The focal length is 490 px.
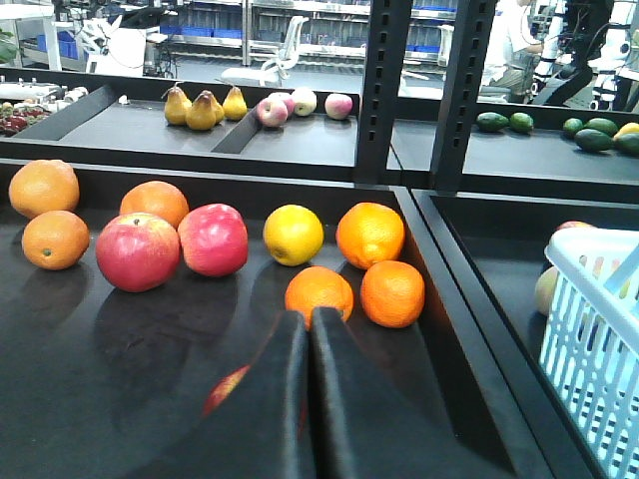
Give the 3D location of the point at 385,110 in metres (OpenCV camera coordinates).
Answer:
(0.124, -0.171, 0.778)

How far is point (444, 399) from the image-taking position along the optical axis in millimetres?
473

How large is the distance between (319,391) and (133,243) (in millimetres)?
516

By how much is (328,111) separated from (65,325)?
110.2cm

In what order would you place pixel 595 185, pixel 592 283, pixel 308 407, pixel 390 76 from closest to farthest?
1. pixel 308 407
2. pixel 592 283
3. pixel 390 76
4. pixel 595 185

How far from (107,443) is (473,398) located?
0.300m

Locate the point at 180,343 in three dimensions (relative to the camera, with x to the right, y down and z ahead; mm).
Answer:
(-134, 132, 522)

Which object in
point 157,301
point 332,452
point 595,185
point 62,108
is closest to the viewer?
point 332,452

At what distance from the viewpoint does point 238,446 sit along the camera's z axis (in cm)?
6.6

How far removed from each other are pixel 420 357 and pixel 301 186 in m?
0.364

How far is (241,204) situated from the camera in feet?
2.679

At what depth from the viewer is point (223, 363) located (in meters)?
0.499

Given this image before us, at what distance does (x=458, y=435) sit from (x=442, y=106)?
0.529 meters

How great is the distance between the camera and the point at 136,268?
56.4cm

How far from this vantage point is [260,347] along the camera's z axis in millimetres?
524

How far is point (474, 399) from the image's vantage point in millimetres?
406

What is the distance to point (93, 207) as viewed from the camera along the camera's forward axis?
0.819m

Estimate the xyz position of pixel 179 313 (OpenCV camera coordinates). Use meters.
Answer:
(-0.147, 0.110, 0.569)

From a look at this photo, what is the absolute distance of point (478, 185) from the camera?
35.10 inches

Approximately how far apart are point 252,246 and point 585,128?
3.985 feet

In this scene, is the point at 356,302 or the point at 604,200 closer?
the point at 356,302

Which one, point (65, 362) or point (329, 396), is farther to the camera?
point (65, 362)

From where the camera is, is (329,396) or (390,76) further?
(390,76)
